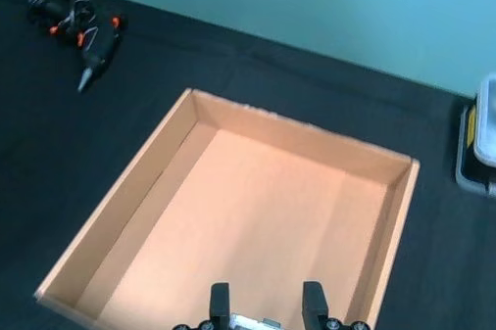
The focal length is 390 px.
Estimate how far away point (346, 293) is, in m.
0.275
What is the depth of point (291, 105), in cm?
37.9
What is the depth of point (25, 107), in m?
0.394
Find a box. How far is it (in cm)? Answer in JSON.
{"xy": [259, 201], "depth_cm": 32.0}
